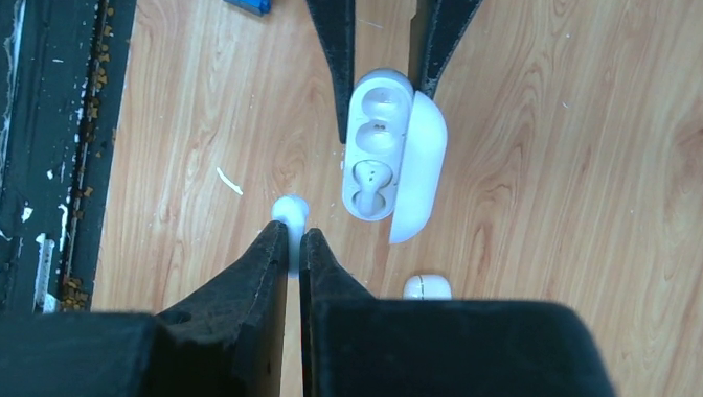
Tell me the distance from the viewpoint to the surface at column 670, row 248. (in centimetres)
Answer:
The depth is 47.4 cm.
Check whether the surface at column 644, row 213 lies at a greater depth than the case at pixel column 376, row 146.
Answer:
yes
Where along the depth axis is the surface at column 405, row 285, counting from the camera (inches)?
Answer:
Maybe 17.4 in.
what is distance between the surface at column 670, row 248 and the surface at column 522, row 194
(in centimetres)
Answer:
16.2 cm or so.
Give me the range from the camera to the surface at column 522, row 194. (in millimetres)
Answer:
Looks like 449 mm.
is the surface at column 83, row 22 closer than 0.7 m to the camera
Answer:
yes
